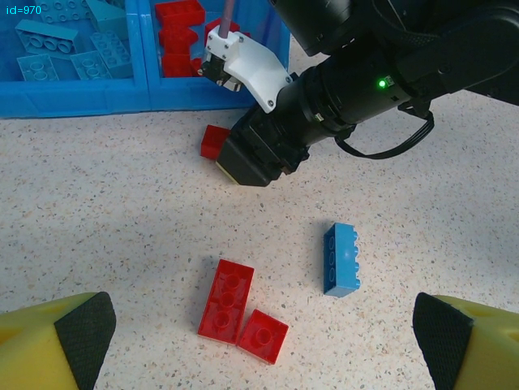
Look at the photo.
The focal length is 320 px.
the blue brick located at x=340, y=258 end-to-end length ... 2.7 inches
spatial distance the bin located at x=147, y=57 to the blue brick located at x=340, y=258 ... 10.4 inches
